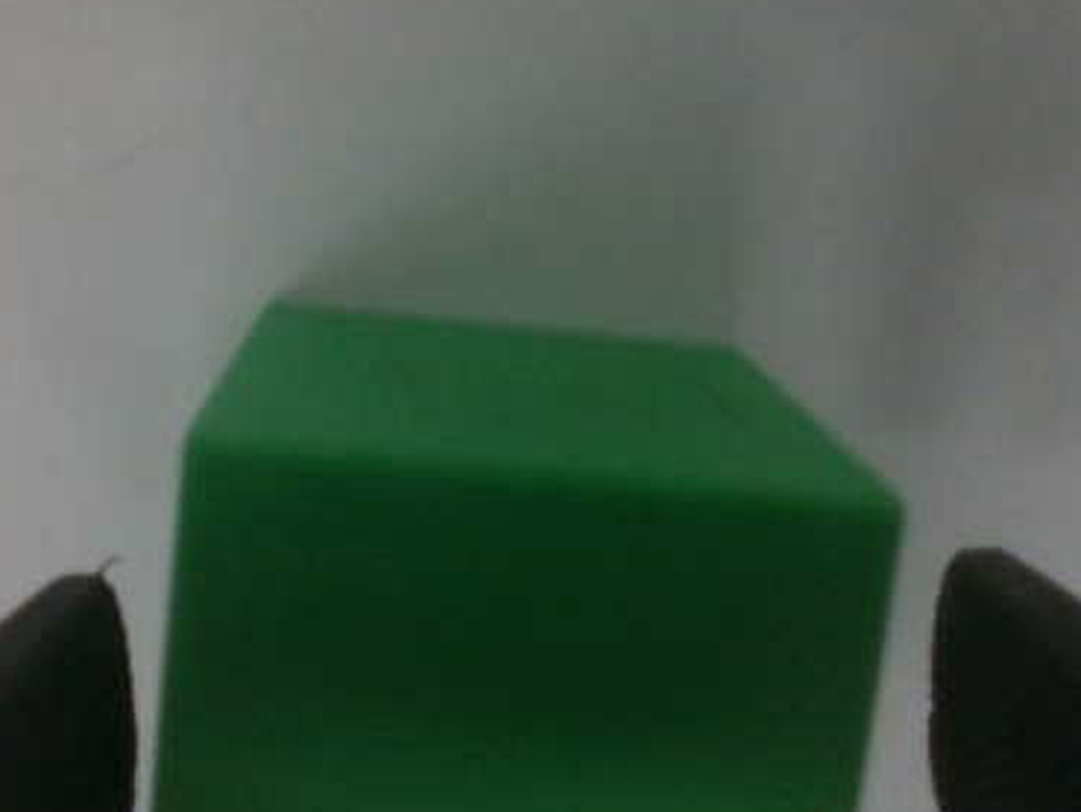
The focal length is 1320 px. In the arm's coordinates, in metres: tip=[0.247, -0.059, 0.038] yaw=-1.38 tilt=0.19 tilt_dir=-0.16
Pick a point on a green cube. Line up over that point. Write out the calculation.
Green cube: at (531, 590)
Going straight down, the gripper lands at: (542, 651)
Gap right in the picture ≈ -0.002 m
Gap up in the picture ≈ 0.013 m
Picture right, in the arm's axes = (cos(yaw), sin(yaw)) = (cos(-1.38), sin(-1.38)) = (0.190, -0.982)
Picture up, in the arm's axes = (-sin(yaw), cos(yaw)) = (0.982, 0.190)
Move = gap right × picture right + gap up × picture up = -0.002 × (0.190, -0.982) + 0.013 × (0.982, 0.190) = (0.012, 0.004) m
Goal = tip + move = (0.247, -0.059) + (0.012, 0.004) = (0.259, -0.055) m
Length of the move = √(0.012² + 0.004²) = 0.013 m
Lined up to begin with (within 0.02 m)? 0.013 < 0.02, so yes
